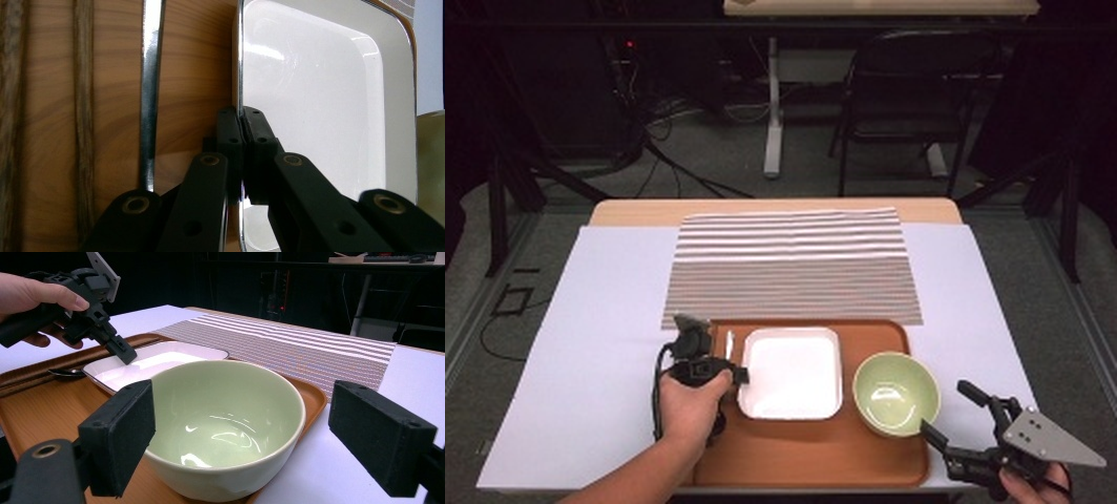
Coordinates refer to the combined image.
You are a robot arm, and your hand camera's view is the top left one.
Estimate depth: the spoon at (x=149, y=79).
0.099 metres
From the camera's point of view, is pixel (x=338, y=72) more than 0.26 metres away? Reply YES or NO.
NO
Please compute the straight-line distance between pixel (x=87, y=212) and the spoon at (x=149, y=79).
0.058 metres
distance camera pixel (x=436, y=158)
0.163 metres
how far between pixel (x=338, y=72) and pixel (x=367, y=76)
0.033 metres
